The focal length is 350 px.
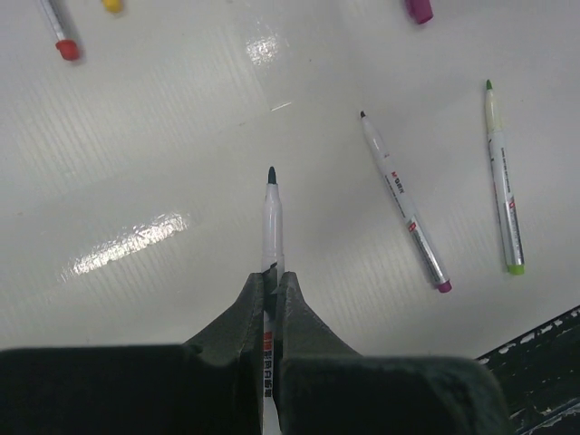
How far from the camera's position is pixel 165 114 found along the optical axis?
8.46 inches

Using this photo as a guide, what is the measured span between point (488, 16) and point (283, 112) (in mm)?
158

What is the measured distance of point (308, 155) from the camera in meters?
0.227

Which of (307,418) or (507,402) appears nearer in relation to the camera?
(307,418)

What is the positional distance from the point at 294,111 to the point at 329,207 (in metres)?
0.065

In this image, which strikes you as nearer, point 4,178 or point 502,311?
point 4,178

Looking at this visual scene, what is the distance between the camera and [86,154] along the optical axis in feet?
0.690

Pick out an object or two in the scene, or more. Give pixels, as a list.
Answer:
- pale pen (272, 213)

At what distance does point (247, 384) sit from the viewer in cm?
6.2

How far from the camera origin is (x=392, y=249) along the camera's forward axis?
9.30 inches

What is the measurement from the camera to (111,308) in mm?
215

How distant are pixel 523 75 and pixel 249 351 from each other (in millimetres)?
272

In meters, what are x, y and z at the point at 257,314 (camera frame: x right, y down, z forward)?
(-0.010, 0.026, 0.098)

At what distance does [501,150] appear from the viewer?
0.236 m

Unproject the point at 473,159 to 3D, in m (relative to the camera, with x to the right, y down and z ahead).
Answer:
(0.123, -0.042, 0.241)

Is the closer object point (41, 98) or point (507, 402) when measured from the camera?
point (41, 98)

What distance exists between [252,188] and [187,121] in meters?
0.057

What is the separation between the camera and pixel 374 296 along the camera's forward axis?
9.29 inches
